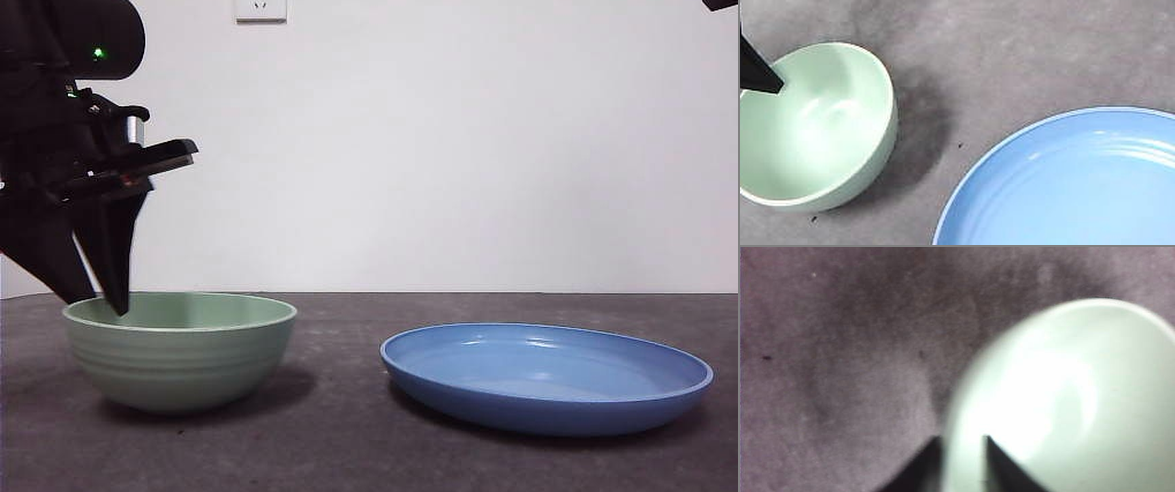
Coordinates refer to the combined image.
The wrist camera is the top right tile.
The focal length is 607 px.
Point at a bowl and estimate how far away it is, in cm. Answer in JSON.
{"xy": [810, 129], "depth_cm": 49.1}
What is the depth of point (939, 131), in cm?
45.7
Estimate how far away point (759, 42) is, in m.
0.603
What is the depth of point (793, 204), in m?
0.404
